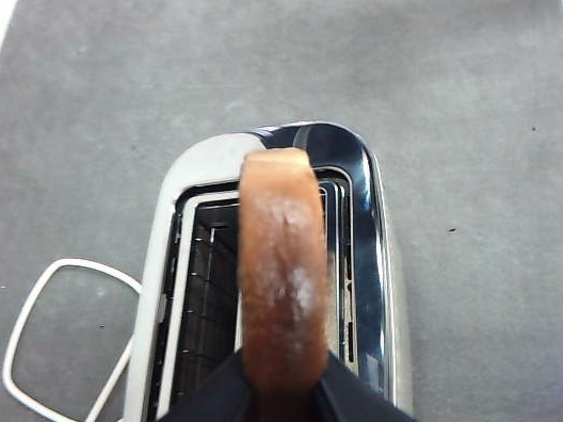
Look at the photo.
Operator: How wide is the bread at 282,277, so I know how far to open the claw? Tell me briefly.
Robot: Approximately 0.017 m.
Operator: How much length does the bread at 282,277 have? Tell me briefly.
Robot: Roughly 0.054 m at its longest.
